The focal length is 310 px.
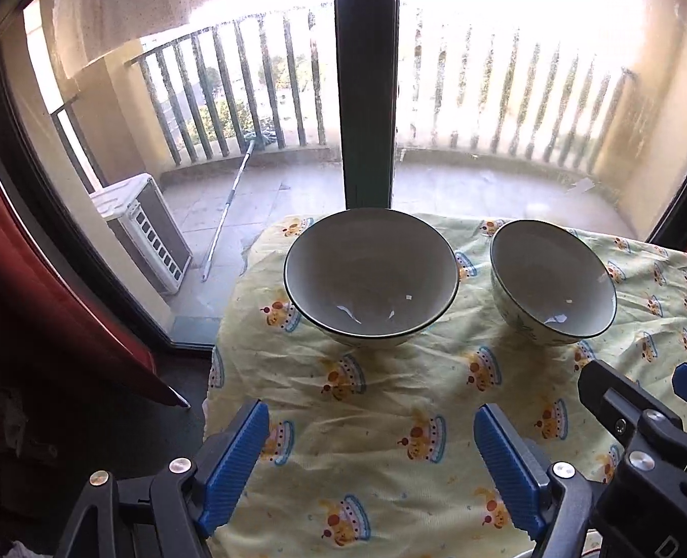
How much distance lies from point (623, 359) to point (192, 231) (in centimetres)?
174.6

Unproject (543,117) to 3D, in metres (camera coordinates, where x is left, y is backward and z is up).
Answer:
(-0.337, -0.410, 0.298)

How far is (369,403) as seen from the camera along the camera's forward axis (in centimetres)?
22.5

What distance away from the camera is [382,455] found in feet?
0.65

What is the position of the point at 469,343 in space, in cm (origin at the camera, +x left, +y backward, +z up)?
(-10.9, -25.0, -5.5)

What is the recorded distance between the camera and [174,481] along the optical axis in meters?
0.06

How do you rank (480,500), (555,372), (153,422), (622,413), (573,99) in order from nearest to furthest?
(622,413) < (480,500) < (555,372) < (573,99) < (153,422)

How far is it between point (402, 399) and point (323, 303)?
0.10m

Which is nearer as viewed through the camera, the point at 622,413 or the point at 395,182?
the point at 622,413

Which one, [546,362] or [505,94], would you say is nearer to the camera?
[546,362]

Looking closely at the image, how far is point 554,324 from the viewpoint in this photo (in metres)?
0.22

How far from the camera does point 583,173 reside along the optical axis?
0.46 metres

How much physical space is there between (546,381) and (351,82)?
41.3cm

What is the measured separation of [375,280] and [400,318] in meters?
0.04

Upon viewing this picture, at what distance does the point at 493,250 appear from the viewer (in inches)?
9.08

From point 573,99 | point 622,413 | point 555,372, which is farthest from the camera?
point 573,99

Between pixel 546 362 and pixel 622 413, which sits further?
pixel 546 362

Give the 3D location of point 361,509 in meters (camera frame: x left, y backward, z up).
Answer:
(-0.010, -0.174, -0.159)

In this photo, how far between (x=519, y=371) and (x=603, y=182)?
0.54 metres

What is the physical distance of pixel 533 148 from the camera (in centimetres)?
45.9

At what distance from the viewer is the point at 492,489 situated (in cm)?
17.2

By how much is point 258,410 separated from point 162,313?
1206mm

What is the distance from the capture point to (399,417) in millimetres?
216
